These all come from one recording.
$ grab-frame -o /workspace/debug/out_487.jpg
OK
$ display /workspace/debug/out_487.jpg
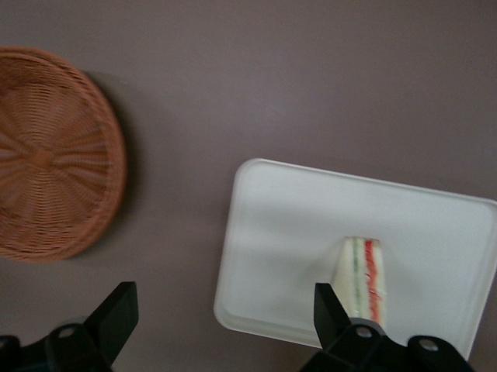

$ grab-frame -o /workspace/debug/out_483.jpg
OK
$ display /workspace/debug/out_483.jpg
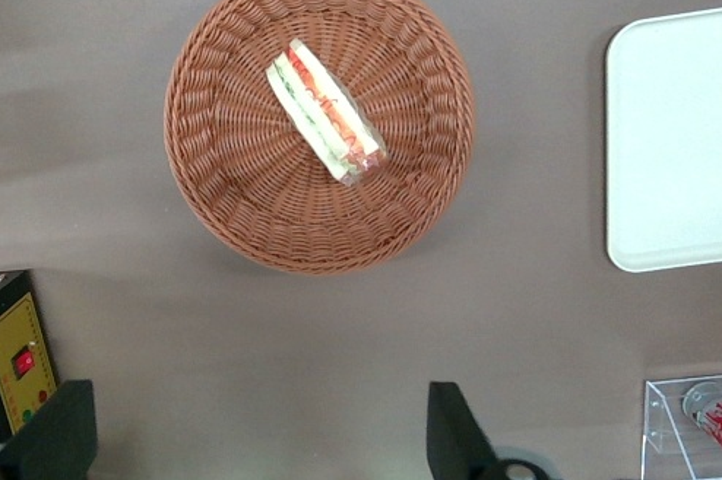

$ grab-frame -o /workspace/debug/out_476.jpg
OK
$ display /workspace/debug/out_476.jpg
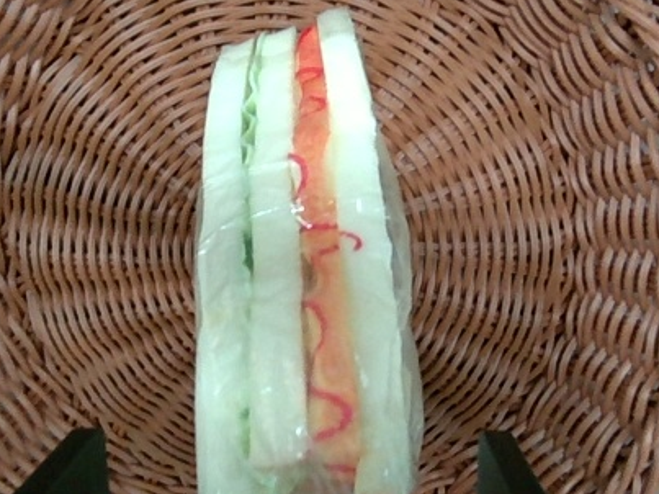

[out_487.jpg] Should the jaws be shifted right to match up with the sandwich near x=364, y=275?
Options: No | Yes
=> Yes
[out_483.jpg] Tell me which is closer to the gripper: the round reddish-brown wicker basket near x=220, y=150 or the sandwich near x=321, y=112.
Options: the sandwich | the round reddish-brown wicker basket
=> the sandwich
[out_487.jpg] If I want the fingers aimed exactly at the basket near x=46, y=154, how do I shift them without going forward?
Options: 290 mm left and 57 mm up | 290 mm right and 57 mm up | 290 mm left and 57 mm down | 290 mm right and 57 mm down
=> 290 mm left and 57 mm up
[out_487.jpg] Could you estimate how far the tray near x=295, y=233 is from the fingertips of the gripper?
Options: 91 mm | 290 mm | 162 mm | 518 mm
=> 290 mm
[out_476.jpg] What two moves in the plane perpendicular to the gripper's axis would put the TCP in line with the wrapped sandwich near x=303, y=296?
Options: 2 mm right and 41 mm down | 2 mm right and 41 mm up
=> 2 mm right and 41 mm up
